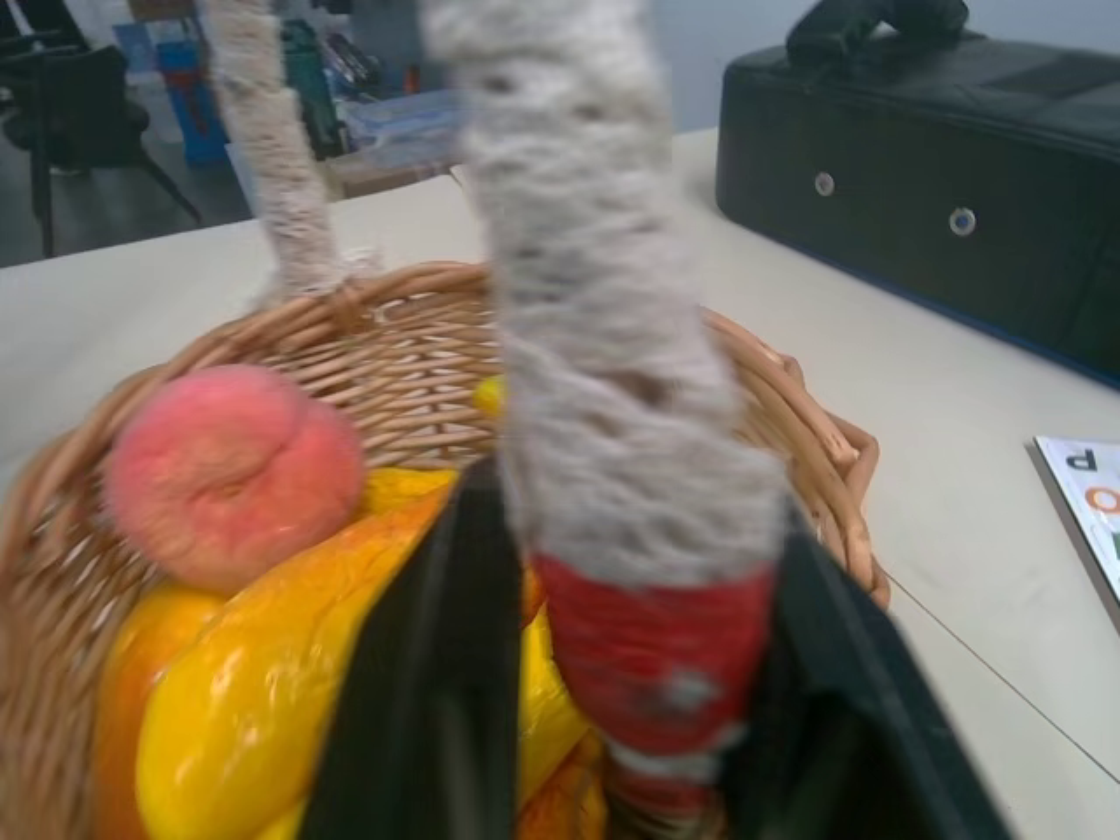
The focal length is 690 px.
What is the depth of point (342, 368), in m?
0.23
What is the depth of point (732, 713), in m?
0.06
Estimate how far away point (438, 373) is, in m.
0.24
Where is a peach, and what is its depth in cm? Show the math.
Position in the image: (235, 471)
Edges: (151, 557), (310, 397)
Span in pixels = √((310 − 151)² + (557 − 397)²) = 226 px
Physical span ≈ 5.3 cm
Distance from the camera = focal length × physical span / span in pixels = 690 × 5.3 / 226 = 16.2 cm
